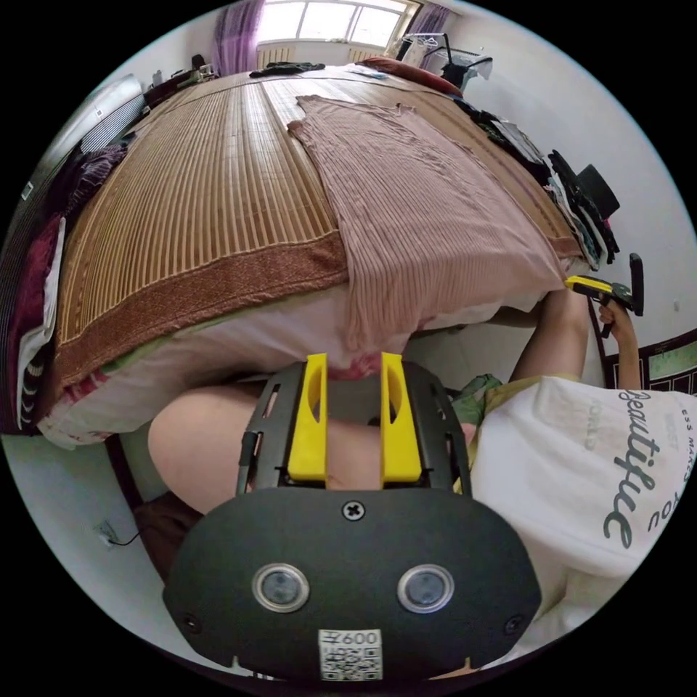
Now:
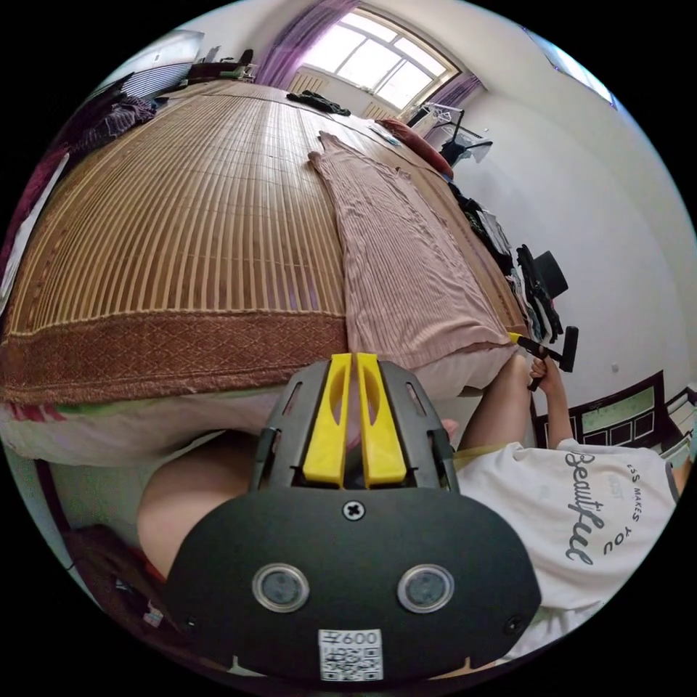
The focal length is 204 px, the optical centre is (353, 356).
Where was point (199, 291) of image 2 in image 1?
[180, 260]
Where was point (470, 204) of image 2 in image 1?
[483, 115]
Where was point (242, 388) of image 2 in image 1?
[211, 317]
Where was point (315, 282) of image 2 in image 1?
[273, 220]
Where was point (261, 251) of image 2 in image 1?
[225, 213]
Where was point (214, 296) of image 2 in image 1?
[190, 260]
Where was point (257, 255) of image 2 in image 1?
[222, 218]
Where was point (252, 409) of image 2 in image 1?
[224, 335]
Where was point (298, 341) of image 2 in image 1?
[255, 272]
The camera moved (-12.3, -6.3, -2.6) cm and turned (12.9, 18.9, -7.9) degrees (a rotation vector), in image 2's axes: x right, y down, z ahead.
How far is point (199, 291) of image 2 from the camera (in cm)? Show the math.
Same point in image 1: (180, 260)
Lens distortion: too large to triangulate
Estimated depth ≈ 17.5 cm
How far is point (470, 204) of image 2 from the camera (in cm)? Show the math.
Same point in image 1: (483, 115)
Lens distortion: too large to triangulate
Estimated depth ≈ 97.5 cm
